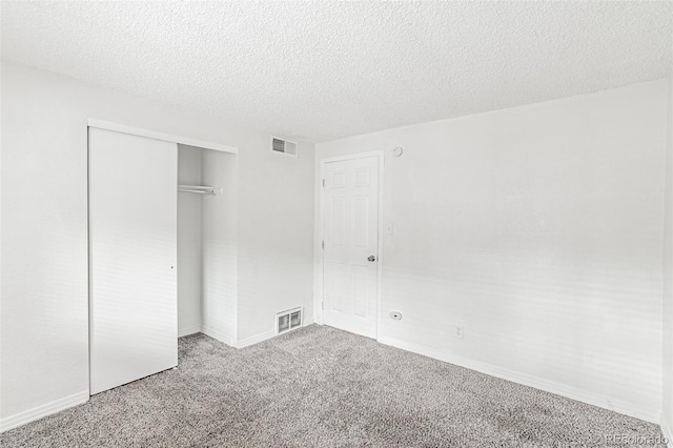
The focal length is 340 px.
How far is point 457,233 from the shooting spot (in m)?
3.19

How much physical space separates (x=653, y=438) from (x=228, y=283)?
11.6ft

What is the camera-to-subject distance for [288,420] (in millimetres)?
2270

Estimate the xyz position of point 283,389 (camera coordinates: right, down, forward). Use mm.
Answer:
(-420, 1309, 2668)

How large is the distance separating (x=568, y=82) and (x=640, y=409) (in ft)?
7.63

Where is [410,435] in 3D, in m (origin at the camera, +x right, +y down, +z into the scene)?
(0.47, 1.33, 2.12)

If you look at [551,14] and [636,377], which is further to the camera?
[636,377]

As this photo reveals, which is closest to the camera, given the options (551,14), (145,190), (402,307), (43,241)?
(551,14)

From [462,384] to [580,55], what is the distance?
247 cm

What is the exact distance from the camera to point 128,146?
267 centimetres

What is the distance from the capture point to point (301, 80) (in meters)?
2.37

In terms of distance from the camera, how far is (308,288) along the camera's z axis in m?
4.29

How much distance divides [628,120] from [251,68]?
264cm

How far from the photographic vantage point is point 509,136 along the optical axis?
9.50 feet

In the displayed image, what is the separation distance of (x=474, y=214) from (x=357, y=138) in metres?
1.60

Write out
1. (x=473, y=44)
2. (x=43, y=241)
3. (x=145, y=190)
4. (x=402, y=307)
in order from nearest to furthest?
1. (x=473, y=44)
2. (x=43, y=241)
3. (x=145, y=190)
4. (x=402, y=307)

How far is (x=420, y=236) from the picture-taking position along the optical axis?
3432 mm

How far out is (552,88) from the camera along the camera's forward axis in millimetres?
2447

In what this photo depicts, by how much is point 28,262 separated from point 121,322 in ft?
2.51

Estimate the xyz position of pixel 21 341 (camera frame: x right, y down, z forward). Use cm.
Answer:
(-205, 76, 220)

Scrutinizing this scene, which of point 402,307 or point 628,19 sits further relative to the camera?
point 402,307

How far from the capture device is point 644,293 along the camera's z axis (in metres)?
2.35

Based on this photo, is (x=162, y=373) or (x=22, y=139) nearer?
(x=22, y=139)
